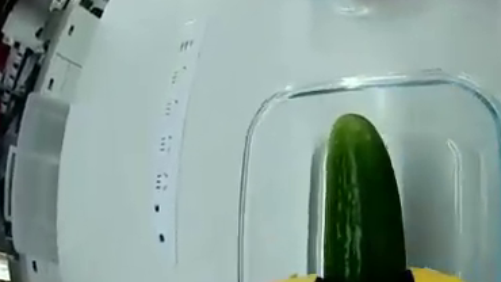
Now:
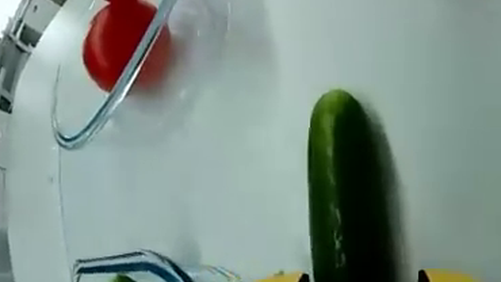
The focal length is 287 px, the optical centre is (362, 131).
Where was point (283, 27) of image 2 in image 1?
out of view
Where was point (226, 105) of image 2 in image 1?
[462, 15]
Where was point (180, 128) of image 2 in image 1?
[413, 20]
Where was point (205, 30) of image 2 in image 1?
out of view
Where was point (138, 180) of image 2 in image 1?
[350, 50]
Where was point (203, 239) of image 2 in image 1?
[426, 104]
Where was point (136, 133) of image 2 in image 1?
[351, 14]
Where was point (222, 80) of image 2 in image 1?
out of view
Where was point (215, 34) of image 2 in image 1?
out of view
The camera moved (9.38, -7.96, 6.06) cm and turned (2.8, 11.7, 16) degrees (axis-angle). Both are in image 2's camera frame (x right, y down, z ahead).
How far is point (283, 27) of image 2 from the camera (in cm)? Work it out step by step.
Match in image 1: out of view, so can't triangulate
Estimated depth ≈ 17.0 cm
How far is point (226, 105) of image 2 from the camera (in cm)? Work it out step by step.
Match in image 1: (462, 15)
Lens distortion: too large to triangulate
Estimated depth ≈ 16.3 cm
